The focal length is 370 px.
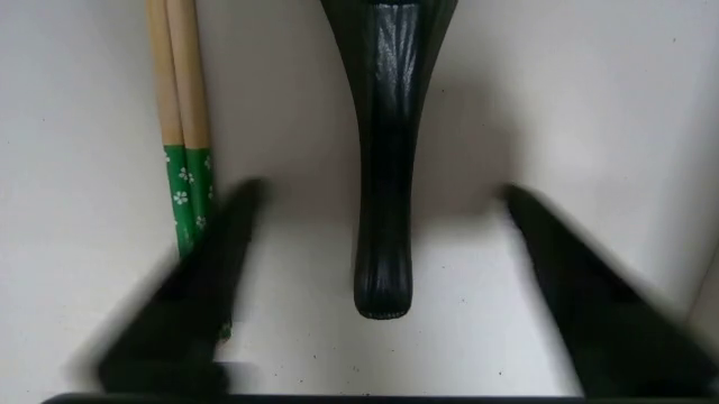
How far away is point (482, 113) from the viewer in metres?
0.141

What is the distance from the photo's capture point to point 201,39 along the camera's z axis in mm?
132

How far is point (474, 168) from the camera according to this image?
149mm

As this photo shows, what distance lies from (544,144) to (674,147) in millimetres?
53

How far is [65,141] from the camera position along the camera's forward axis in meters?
0.150

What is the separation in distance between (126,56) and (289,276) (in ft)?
0.363

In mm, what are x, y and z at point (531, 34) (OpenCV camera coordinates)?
(63, -61, 131)

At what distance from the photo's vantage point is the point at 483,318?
0.176 metres

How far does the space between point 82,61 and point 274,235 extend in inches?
3.94

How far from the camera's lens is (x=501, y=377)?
19.0 centimetres

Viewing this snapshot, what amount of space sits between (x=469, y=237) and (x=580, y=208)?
48 mm

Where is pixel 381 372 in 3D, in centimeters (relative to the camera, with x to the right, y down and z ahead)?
(1.2, 9.1, 19.1)

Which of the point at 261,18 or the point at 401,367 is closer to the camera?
the point at 261,18

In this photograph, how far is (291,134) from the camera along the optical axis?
14.5 centimetres

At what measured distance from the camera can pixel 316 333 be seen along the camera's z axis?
18.2 cm

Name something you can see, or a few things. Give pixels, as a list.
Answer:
- black spoon [382, 168]
